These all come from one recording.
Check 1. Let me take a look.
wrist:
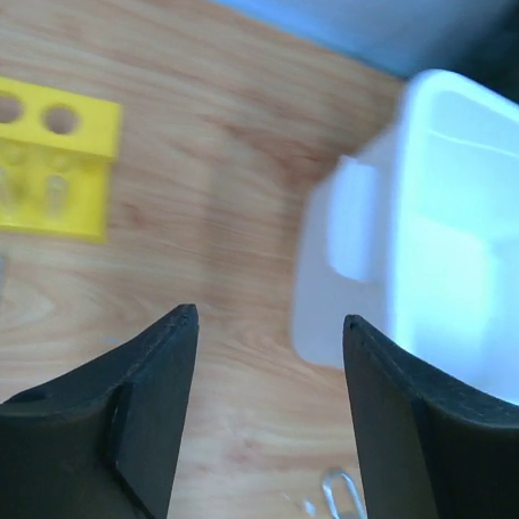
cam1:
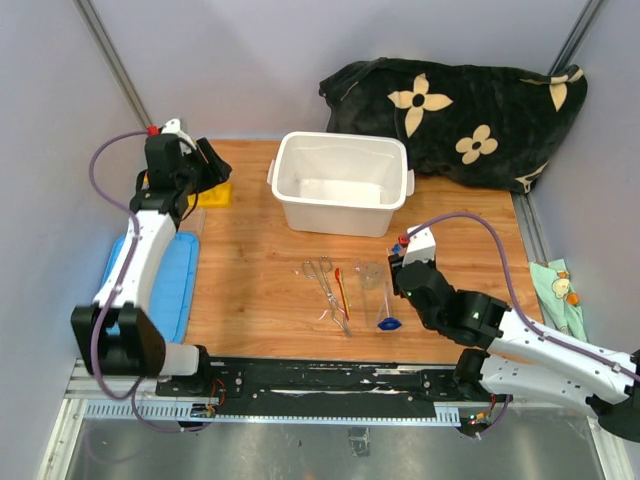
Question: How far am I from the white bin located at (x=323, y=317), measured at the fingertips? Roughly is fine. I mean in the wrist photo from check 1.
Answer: approx. 9 inches

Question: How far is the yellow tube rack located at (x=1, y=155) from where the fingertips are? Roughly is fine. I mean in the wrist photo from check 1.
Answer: approx. 11 inches

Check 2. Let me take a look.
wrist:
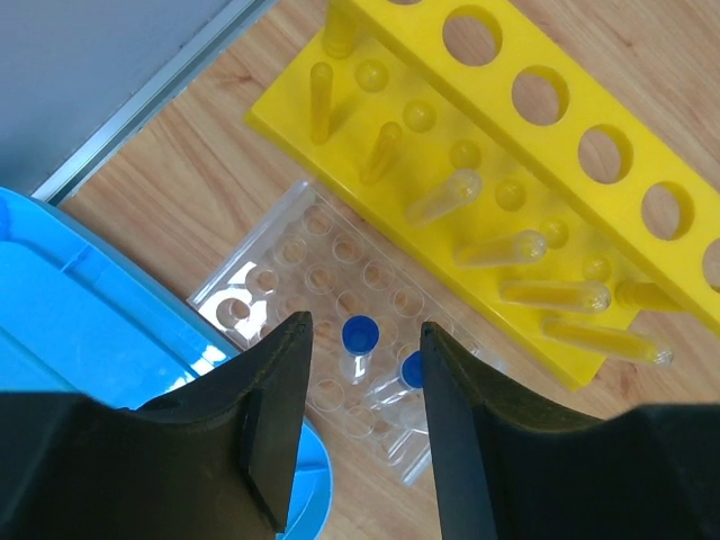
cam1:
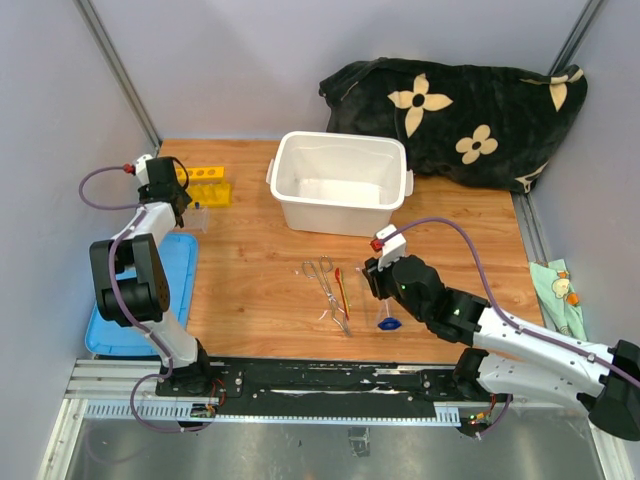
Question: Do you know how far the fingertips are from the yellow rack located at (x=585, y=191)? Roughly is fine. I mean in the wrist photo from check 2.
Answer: approx. 4 inches

